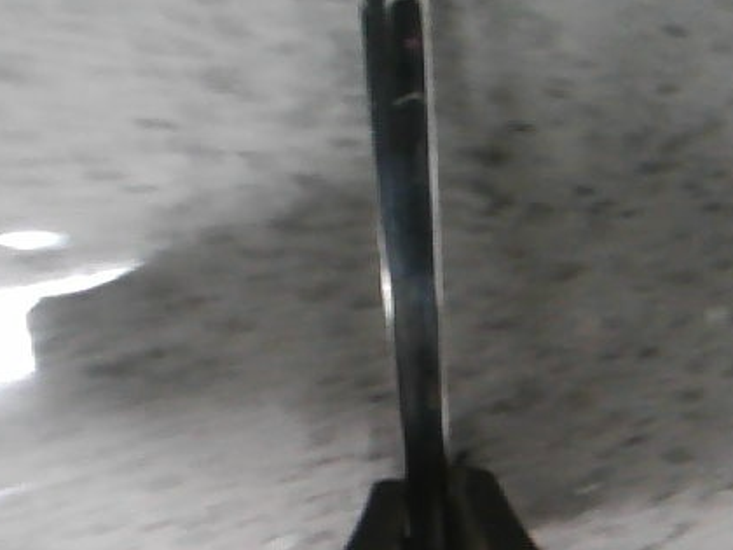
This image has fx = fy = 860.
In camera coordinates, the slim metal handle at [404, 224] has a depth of 4.4in.
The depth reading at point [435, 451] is 4.8in.
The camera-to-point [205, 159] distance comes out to 4.4in.
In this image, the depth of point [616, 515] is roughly 5.1in.
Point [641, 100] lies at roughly 4.3in from the camera.
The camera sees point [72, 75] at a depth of 4.2in.
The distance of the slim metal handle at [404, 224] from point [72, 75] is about 1.7in.
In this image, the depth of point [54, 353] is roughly 4.7in.
